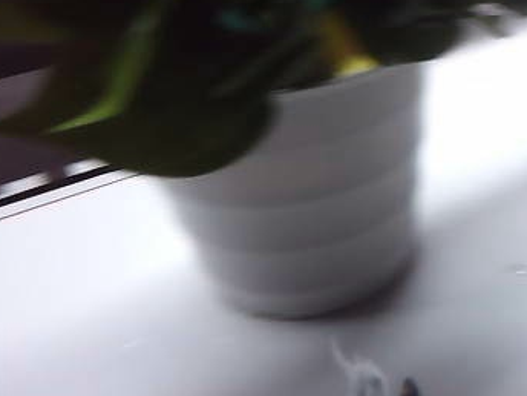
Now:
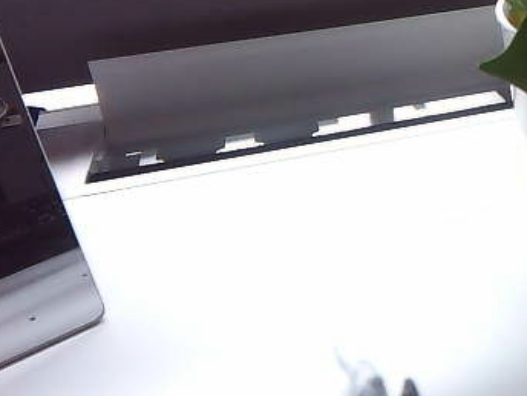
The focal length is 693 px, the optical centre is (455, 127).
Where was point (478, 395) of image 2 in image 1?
out of view
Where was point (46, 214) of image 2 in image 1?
out of view
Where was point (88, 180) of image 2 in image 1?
out of view
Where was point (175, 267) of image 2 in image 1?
out of view
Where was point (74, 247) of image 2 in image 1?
out of view
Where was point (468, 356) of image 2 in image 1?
out of view
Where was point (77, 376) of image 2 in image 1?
out of view
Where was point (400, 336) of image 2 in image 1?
out of view
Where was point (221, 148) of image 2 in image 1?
out of view
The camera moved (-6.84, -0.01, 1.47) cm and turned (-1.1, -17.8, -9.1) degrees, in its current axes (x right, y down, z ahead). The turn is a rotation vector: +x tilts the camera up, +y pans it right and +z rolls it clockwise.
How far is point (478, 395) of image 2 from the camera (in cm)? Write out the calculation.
In image 1: out of view, so can't triangulate
Estimated depth ≈ 29.0 cm
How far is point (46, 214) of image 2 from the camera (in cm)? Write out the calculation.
In image 1: out of view, so can't triangulate
Estimated depth ≈ 31.9 cm
